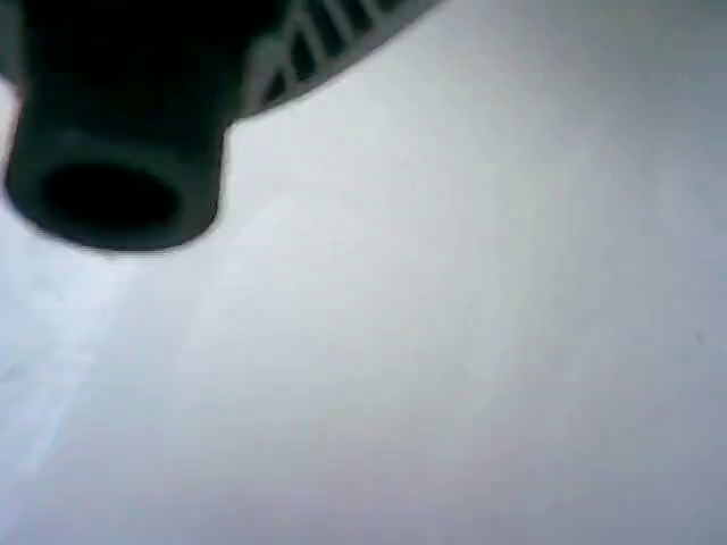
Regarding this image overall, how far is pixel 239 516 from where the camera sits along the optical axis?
0.763 feet

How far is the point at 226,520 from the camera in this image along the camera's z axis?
0.23 metres

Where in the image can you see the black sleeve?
(115, 183)
